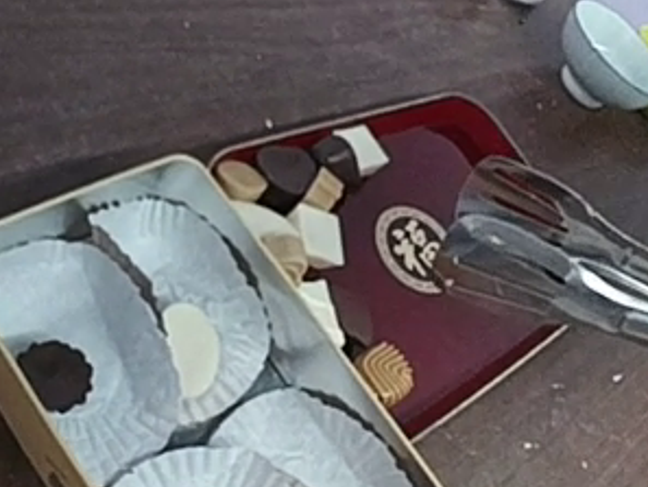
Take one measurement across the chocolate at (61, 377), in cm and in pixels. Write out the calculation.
Real span ≈ 2.6 cm
Edge pixels: (42, 344), (78, 404)
Apparent span = √((78 - 42)² + (404 - 344)²) = 70 px
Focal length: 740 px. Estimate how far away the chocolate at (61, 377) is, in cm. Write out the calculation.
Depth = focal length × real span / apparent span = 740 × 2.6 / 70 = 27.5 cm
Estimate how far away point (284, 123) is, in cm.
42.3
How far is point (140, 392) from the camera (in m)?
0.279
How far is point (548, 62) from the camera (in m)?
0.614
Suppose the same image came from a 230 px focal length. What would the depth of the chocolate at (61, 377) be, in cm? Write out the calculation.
Depth = focal length × real span / apparent span = 230 × 2.6 / 70 = 8.5 cm
